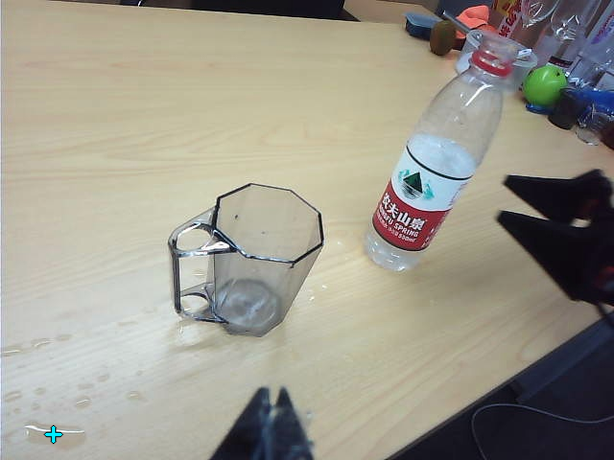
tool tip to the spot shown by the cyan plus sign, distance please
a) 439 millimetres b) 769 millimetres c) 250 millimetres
c
